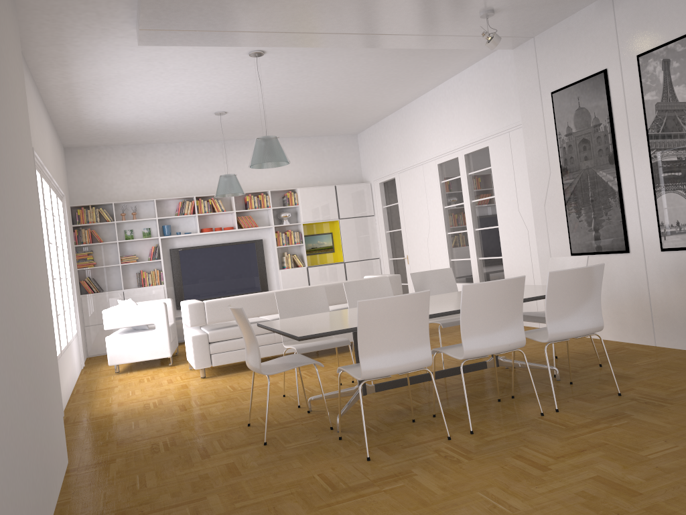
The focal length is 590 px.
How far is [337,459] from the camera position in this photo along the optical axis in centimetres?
353

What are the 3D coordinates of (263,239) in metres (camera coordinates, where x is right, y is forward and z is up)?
(-1.47, 11.03, 0.11)

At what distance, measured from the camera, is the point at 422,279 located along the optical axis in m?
5.85

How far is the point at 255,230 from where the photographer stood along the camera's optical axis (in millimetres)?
10980

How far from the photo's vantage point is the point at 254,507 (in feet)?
9.76

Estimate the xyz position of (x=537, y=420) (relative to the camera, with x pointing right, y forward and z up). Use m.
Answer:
(1.24, 3.80, -1.12)

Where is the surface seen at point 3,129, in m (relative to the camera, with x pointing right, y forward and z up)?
(-1.73, 3.03, 0.59)

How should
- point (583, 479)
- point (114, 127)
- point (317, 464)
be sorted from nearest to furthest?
point (583, 479) < point (317, 464) < point (114, 127)

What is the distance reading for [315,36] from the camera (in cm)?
578

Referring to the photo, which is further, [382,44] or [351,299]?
[382,44]

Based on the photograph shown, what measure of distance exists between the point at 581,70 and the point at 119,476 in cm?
547

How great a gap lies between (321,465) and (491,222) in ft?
17.5

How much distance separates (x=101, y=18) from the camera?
522 cm

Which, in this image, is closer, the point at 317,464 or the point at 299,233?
the point at 317,464

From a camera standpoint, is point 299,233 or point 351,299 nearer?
point 351,299

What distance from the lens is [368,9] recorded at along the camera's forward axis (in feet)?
17.3

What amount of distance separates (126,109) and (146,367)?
351 centimetres

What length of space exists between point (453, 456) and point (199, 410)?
2617 mm

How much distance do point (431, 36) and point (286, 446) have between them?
4.36 meters

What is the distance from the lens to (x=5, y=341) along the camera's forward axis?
2.46m

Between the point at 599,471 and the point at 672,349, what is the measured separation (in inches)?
115

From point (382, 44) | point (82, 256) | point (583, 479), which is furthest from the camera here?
point (82, 256)

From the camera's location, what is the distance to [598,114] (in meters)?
5.83
